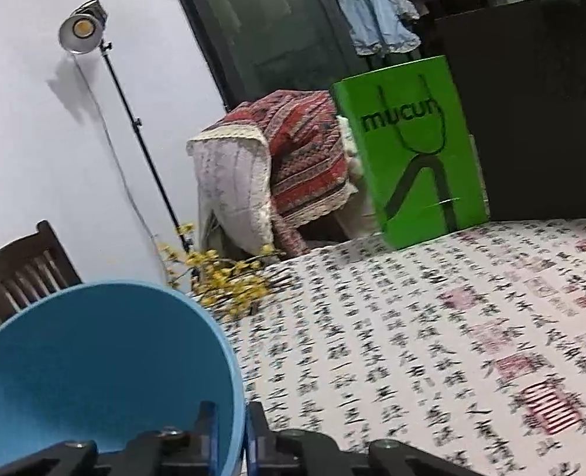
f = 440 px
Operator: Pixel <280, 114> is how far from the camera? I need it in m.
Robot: About 1.2 meters
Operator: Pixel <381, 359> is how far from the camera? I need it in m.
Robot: About 0.4 meters
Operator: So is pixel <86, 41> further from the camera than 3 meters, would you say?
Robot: No
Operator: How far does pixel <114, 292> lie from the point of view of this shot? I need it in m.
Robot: About 0.2 meters
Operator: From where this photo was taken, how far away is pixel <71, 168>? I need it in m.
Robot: About 1.6 meters
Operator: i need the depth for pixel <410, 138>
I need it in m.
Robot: About 0.7 meters
